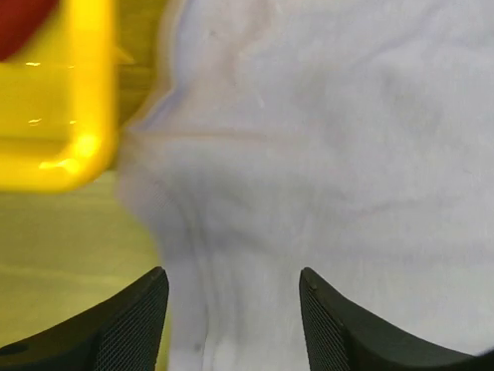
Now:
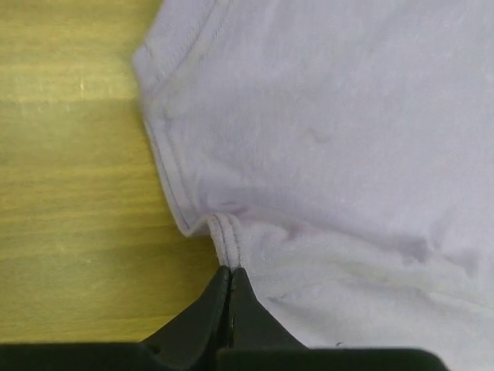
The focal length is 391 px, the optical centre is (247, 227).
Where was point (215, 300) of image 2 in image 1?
on the gripper
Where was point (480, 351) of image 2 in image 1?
out of view
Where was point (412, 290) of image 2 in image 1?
out of view
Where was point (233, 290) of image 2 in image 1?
on the gripper
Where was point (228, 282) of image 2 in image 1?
on the gripper
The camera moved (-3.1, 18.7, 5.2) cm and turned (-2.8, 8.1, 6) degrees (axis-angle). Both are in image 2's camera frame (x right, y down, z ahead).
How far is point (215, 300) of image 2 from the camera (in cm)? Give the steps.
Same point in image 1: it moves with the camera, so can't triangulate
Depth ~ 10.7 cm
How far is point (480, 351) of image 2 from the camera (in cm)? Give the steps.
Same point in image 1: out of view, so can't triangulate
Depth ~ 24.2 cm
